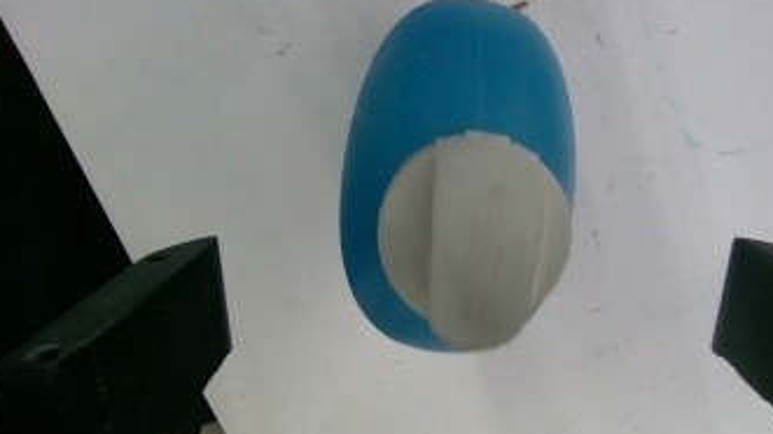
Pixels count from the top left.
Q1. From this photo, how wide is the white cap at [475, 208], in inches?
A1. 1.2

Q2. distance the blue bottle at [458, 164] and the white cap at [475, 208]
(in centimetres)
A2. 0.8

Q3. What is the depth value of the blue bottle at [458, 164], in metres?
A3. 0.078

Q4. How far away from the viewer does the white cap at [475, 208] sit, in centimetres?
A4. 7.6

